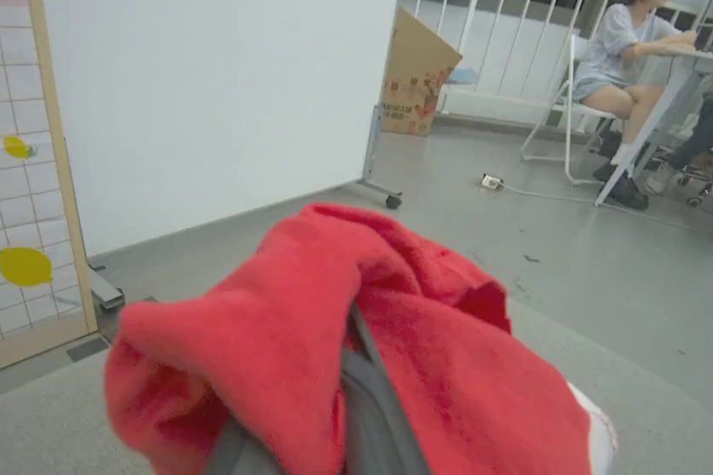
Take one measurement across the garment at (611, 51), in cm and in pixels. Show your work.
True size ~ 30.2 cm
Edges: (595, 37), (638, 75)
Size in the image = sqrt((638 - 595)**2 + (75 - 37)**2) = 57 px
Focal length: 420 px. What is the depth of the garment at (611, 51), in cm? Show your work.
Distance from the camera = focal length * true size / size in the image = 420 * 30.2 / 57 = 222.5 cm
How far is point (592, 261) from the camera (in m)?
1.529
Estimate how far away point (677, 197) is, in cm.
230.3
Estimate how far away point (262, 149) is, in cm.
127.0
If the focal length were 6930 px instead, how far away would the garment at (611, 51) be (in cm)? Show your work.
Distance from the camera = focal length * true size / size in the image = 6930 * 30.2 / 57 = 3671.7 cm
